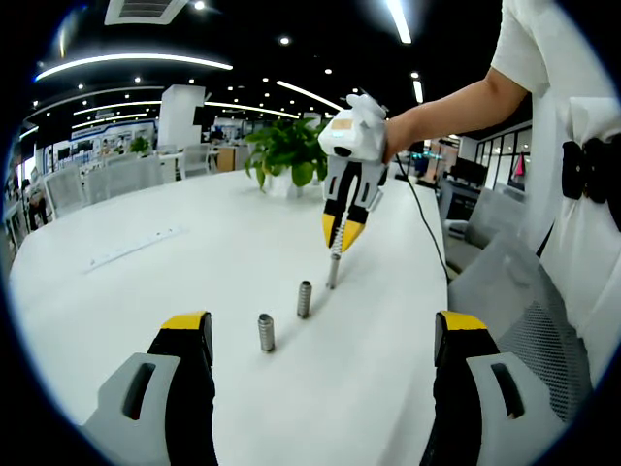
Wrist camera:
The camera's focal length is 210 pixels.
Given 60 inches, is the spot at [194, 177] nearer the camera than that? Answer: no
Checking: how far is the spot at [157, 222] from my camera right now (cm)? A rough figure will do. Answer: 44 centimetres
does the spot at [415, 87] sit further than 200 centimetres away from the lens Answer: yes
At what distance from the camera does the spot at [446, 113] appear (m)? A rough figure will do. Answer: 0.22 metres
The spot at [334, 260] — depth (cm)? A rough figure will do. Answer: 30 centimetres
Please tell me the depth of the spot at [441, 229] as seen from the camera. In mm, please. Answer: 656 millimetres
